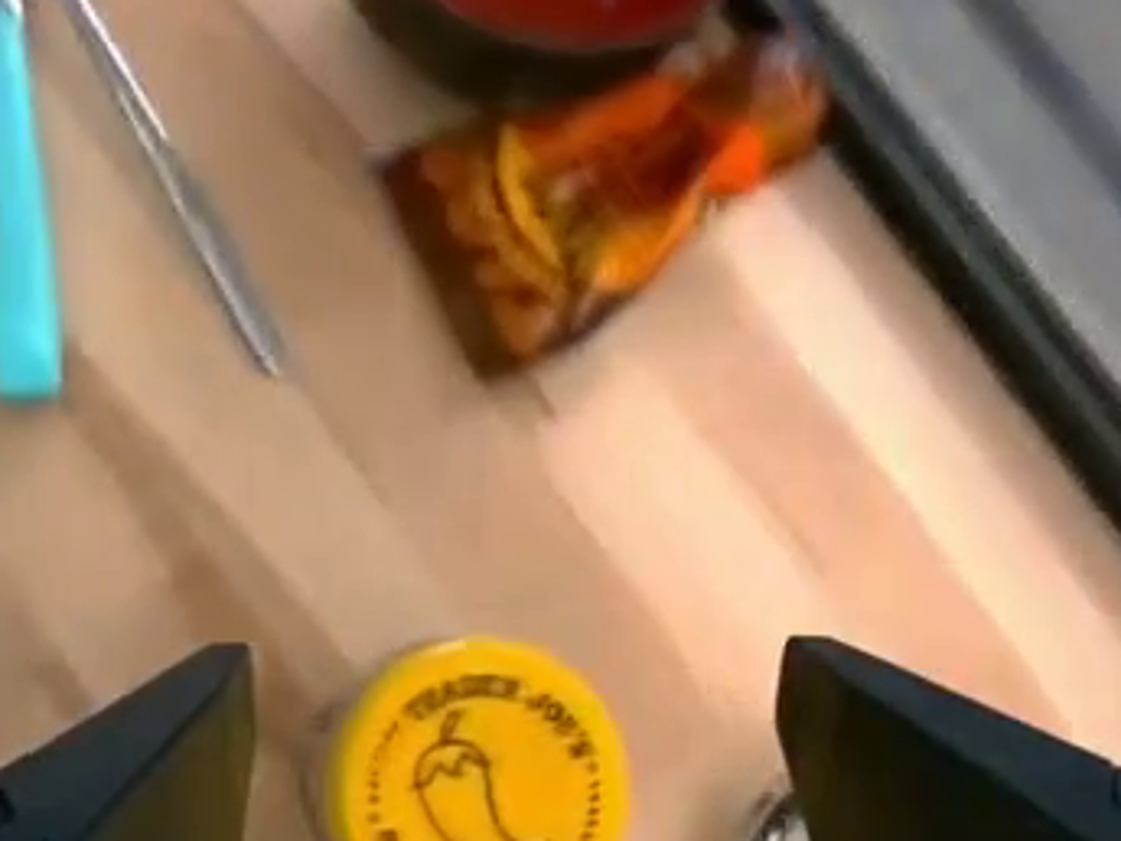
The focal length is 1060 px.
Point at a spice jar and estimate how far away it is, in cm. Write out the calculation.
Location: (474, 783)
Edge pixels: (327, 790), (627, 790)
Size in pixels = 627 - 327 = 300 px
True size ~ 4.8 cm
Distance = focal length * true size / size in pixels = 1060 * 4.8 / 300 = 17.0 cm
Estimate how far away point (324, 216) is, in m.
0.299
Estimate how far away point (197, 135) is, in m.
0.298
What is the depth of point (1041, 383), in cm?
32.0
